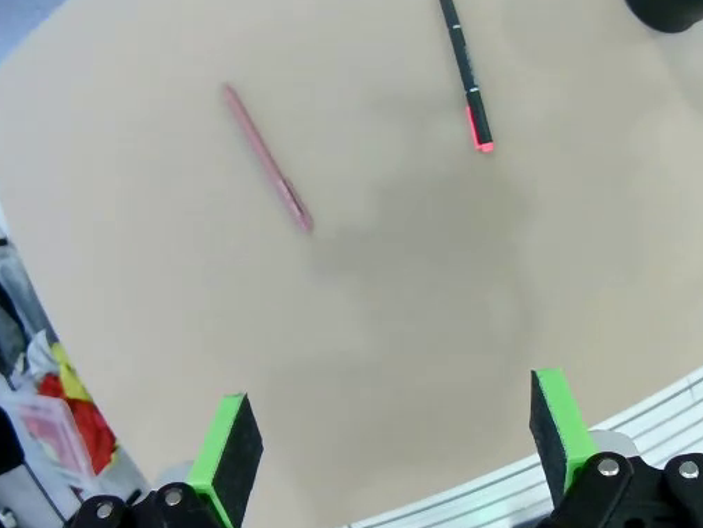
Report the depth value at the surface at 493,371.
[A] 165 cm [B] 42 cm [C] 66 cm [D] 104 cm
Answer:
[B]
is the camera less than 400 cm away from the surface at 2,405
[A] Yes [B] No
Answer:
[A]
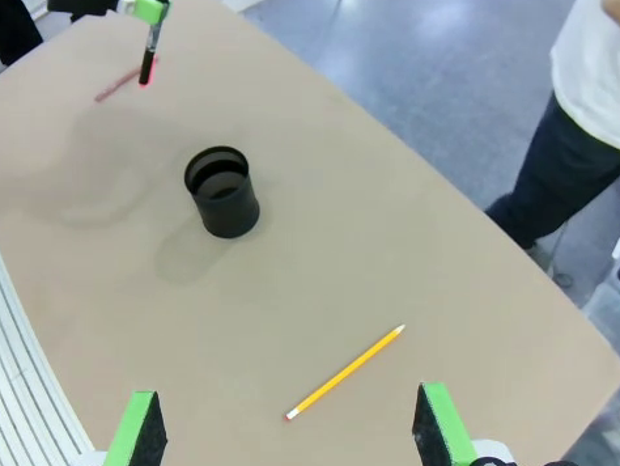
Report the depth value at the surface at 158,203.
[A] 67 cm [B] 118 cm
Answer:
[A]
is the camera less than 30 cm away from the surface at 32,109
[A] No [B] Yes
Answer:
[A]
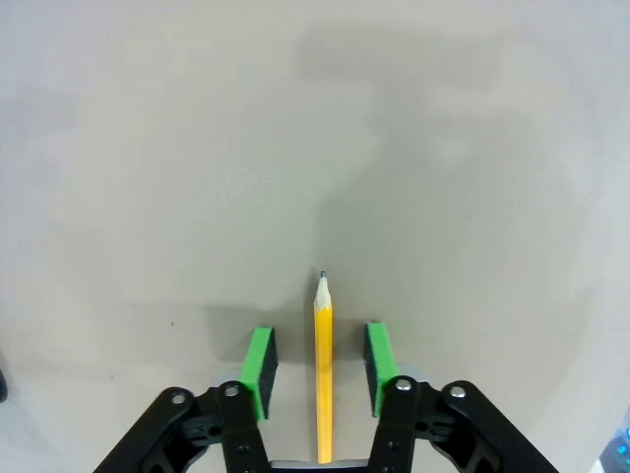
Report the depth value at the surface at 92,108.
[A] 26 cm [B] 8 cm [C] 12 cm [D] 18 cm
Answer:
[C]
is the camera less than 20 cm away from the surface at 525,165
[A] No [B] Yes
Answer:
[B]
